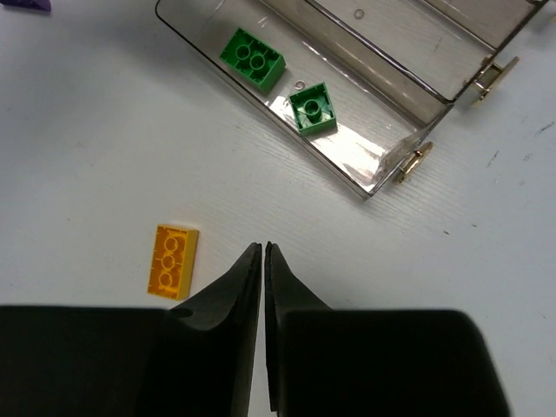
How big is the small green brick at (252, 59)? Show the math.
Real size ~ 5.3 cm
Opposite edges: (228, 42), (279, 78)
Apparent size = sqrt((279 - 228)**2 + (78 - 42)**2) = 62 px
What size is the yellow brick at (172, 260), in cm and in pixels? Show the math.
Real size ~ 6.3 cm
Opposite edges: (167, 297), (178, 227)
Apparent size = sqrt((178 - 167)**2 + (297 - 227)**2) = 71 px
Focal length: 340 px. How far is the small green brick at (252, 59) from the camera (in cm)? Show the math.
Distance = focal length * real size / apparent size = 340 * 5.3 / 62 = 29.1 cm
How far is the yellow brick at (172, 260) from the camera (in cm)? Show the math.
Distance = focal length * real size / apparent size = 340 * 6.3 / 71 = 30.2 cm
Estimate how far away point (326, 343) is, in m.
0.032
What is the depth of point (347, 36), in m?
0.261
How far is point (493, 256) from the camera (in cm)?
26.8
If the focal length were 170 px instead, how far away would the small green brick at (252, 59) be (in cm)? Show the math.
Distance = focal length * real size / apparent size = 170 * 5.3 / 62 = 14.5 cm
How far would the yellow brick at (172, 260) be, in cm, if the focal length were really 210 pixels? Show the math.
Distance = focal length * real size / apparent size = 210 * 6.3 / 71 = 18.6 cm
